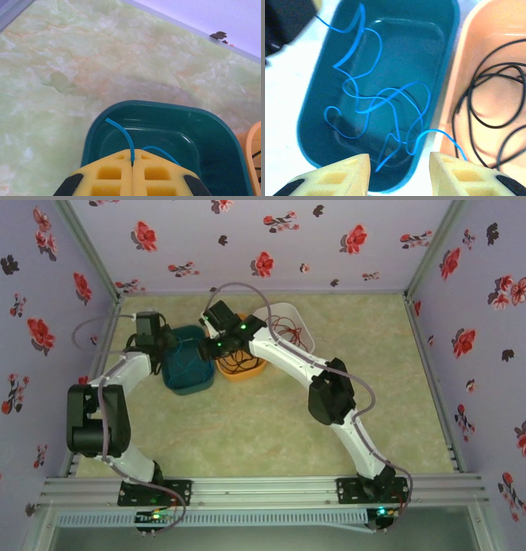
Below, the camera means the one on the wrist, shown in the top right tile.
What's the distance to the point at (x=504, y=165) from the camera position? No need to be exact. 18 cm.
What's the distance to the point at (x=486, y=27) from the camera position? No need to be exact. 19 cm.
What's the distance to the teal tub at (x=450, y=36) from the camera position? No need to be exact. 16 cm.
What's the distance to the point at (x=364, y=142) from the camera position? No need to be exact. 24 cm.
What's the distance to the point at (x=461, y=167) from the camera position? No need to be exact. 7 cm.
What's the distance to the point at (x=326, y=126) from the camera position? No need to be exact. 24 cm.
